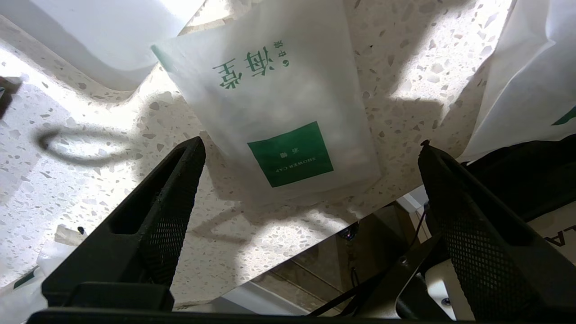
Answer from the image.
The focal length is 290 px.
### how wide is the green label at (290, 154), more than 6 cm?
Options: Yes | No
No

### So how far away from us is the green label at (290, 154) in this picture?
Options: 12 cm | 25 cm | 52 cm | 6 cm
12 cm

